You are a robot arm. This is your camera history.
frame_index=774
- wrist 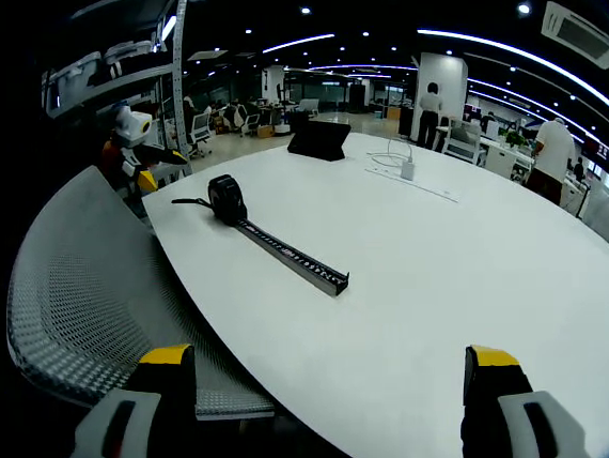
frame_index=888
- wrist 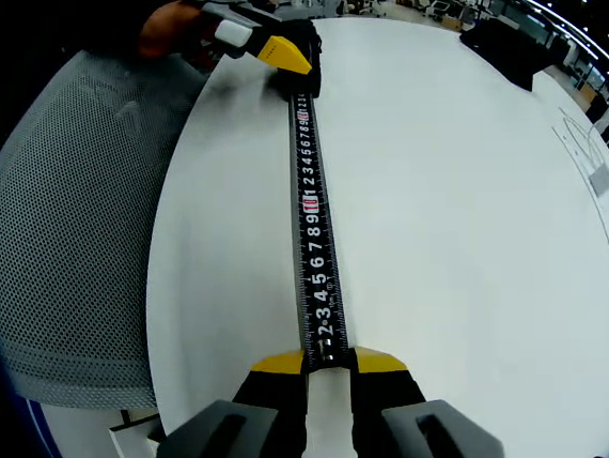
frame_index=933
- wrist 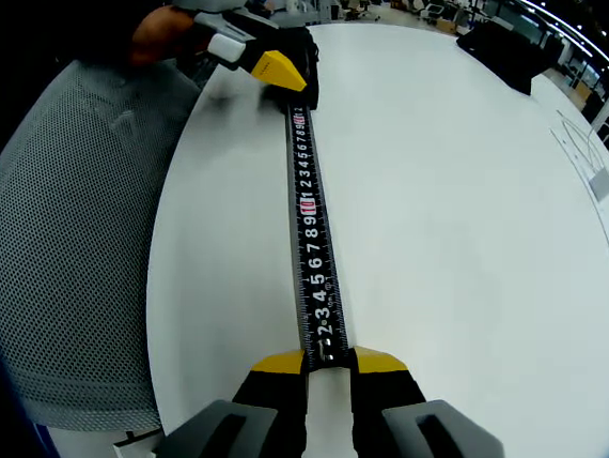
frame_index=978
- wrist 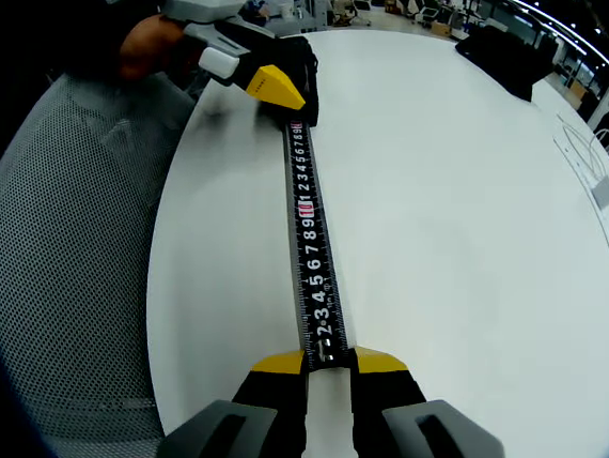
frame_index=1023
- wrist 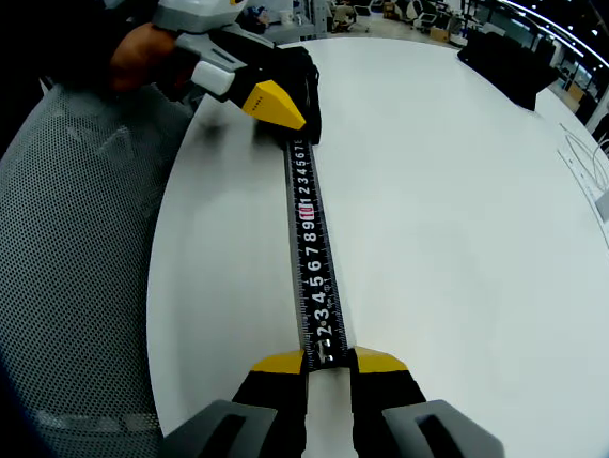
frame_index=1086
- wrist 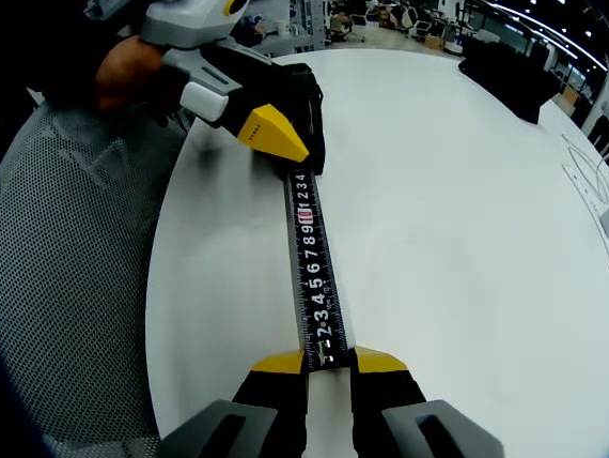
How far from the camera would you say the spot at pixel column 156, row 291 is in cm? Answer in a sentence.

From the lens, the spot at pixel column 156, row 291 is about 15.6 centimeters away.

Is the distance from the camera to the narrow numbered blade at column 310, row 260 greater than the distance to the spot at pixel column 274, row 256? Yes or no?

No

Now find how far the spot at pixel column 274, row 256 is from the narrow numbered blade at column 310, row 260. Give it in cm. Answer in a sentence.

From the narrow numbered blade at column 310, row 260 to the spot at pixel column 274, row 256 it is 3.3 centimeters.

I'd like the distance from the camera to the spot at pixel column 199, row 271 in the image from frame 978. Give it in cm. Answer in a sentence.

The camera's distance to the spot at pixel column 199, row 271 in the image from frame 978 comes out to 15.6 centimeters.

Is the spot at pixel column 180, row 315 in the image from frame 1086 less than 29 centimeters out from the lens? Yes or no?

Yes

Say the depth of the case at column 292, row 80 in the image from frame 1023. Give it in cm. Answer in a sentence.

The camera sees the case at column 292, row 80 in the image from frame 1023 at a depth of 15.4 centimeters.

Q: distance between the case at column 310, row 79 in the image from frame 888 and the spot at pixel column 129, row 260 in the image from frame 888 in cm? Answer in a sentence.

The spot at pixel column 129, row 260 in the image from frame 888 lies at a distance from the case at column 310, row 79 in the image from frame 888 of about 24.4 centimeters.

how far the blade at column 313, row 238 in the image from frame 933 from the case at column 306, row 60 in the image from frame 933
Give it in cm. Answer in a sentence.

The distance separating the blade at column 313, row 238 in the image from frame 933 and the case at column 306, row 60 in the image from frame 933 is roughly 16.1 centimeters.

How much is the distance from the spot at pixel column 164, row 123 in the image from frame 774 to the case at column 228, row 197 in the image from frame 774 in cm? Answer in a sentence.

The direct distance between the spot at pixel column 164, row 123 in the image from frame 774 and the case at column 228, row 197 in the image from frame 774 works out to 143.5 centimeters.

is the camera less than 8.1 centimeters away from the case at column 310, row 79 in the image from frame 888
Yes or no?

No

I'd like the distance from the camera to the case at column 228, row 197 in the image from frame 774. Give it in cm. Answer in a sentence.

The camera sees the case at column 228, row 197 in the image from frame 774 at a depth of 39.2 centimeters.

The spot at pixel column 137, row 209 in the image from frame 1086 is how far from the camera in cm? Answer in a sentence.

The z-distance from the camera to the spot at pixel column 137, row 209 in the image from frame 1086 is 19.4 centimeters.

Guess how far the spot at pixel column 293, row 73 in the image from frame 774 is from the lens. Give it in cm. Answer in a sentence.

In camera coordinates, the spot at pixel column 293, row 73 in the image from frame 774 has a depth of 532.2 centimeters.

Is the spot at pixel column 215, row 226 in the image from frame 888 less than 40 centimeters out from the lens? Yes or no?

Yes

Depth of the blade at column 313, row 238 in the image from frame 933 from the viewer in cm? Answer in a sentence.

The camera depth at the blade at column 313, row 238 in the image from frame 933 is 13.9 centimeters.

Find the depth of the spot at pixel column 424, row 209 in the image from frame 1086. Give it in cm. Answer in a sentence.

The camera's distance to the spot at pixel column 424, row 209 in the image from frame 1086 comes out to 16.4 centimeters.

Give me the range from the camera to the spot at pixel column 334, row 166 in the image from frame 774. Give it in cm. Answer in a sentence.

Relative to the camera, the spot at pixel column 334, row 166 in the image from frame 774 sits at a depth of 70.7 centimeters.

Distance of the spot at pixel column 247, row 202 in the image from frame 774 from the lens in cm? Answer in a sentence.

In camera coordinates, the spot at pixel column 247, row 202 in the image from frame 774 has a depth of 50.6 centimeters.

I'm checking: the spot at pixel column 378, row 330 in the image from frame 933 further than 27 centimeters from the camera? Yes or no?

No

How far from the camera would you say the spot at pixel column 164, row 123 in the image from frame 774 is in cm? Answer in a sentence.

The spot at pixel column 164, row 123 in the image from frame 774 is at a depth of 127.5 centimeters.

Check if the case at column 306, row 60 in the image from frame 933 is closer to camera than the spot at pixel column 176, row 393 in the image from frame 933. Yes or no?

No

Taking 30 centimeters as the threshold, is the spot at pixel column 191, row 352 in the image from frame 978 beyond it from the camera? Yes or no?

No

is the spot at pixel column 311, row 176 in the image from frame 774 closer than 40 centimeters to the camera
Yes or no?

No

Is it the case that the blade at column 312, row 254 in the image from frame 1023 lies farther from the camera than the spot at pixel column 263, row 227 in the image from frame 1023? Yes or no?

No

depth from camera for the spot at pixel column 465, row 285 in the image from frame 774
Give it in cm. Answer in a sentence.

The spot at pixel column 465, row 285 in the image from frame 774 has a depth from the camera of 27.4 centimeters.

